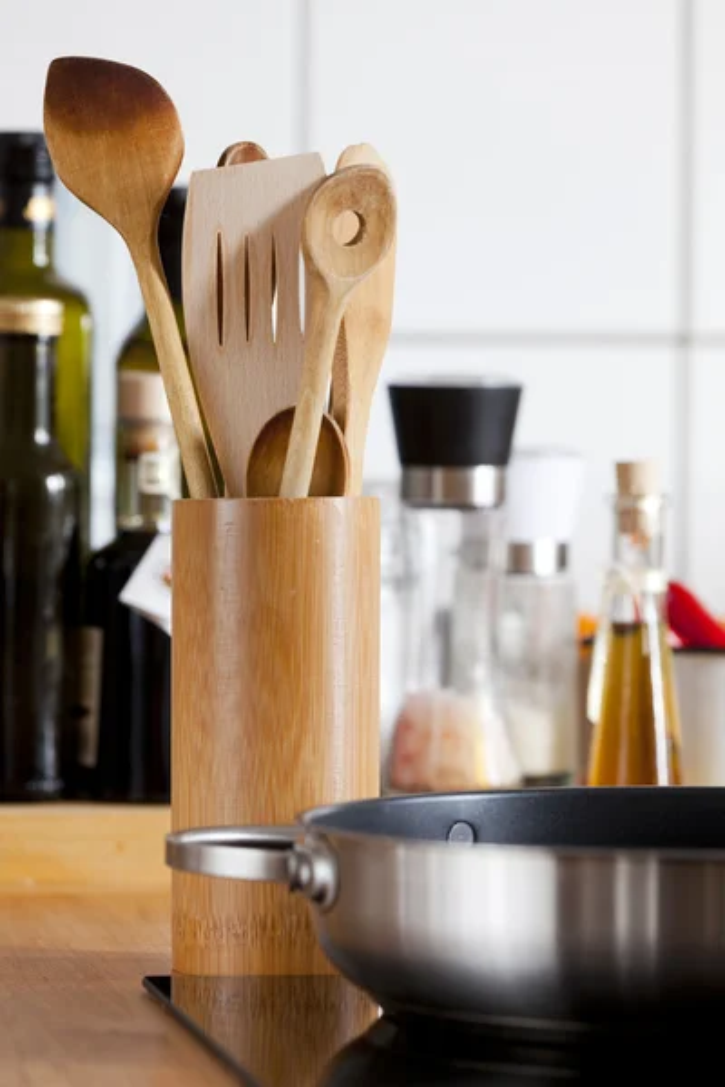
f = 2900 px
Input: How far does the olive oil bottle at 635,647 extend at its longest (cm)?
Output: 16 cm.
Input: How long do you think the pepper grinder at 452,584 is (cm)?
Output: 22 cm.
Input: What's the end-to-end length of the wooden utensil holder cylinder at 269,702 (cm)?
Output: 17 cm.
Input: Could you tell me the width of the wooden utensil holder cylinder at 269,702 (cm)?
Output: 7 cm.
Input: The cork stopper at 638,497 length (cm)?
Output: 4 cm.
